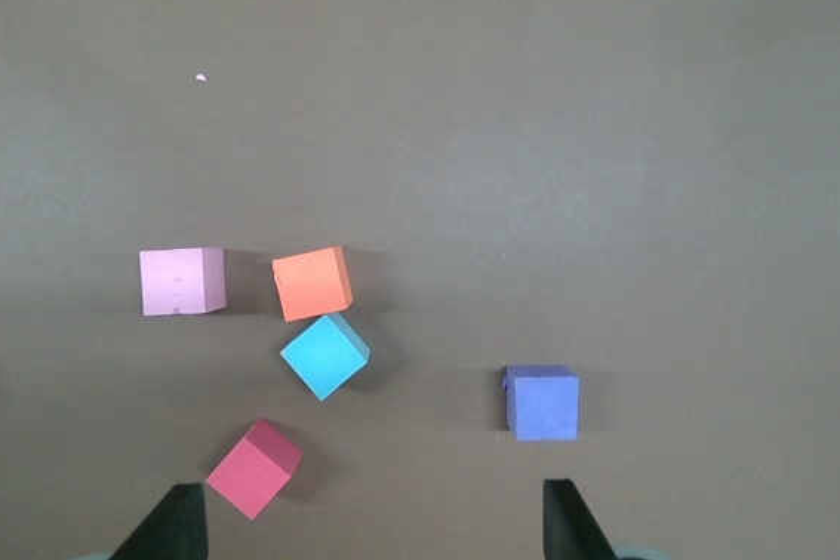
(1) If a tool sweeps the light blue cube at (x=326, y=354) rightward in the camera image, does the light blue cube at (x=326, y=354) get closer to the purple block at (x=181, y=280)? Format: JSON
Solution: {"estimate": "no"}
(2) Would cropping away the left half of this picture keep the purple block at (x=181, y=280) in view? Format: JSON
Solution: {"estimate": "no"}
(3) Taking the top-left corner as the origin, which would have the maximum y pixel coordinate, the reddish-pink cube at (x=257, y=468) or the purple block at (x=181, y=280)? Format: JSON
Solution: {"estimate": "the reddish-pink cube"}
